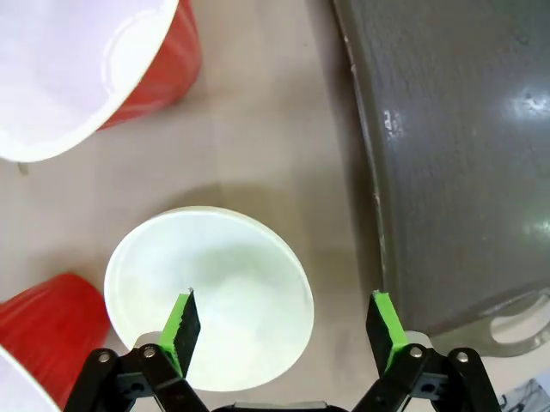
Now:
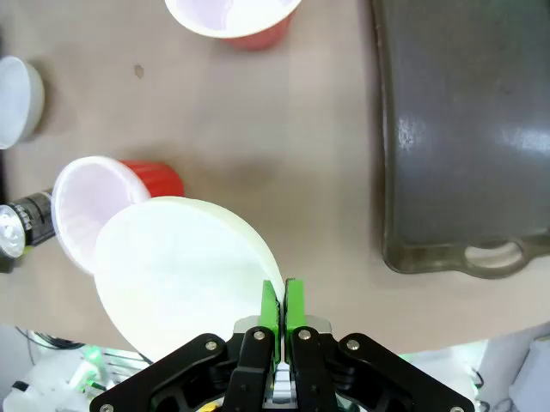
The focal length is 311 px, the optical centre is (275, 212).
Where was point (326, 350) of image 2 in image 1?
on the gripper
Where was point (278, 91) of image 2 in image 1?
[204, 170]
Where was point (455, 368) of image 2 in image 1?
hidden
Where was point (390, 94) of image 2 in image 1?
[382, 145]
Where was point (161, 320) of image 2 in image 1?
out of view
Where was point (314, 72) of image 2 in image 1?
[254, 129]
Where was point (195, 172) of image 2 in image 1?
hidden
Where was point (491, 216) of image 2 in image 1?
[522, 276]
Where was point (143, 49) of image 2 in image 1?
hidden
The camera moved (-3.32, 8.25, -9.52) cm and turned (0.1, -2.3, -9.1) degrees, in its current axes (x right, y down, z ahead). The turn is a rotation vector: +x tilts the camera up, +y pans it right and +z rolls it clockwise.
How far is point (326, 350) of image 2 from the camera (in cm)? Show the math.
Match in image 1: it moves with the camera, so can't triangulate
Estimated depth ≈ 10.2 cm
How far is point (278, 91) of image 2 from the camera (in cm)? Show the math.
Match in image 1: (204, 170)
Lens distortion: too large to triangulate
Estimated depth ≈ 27.5 cm
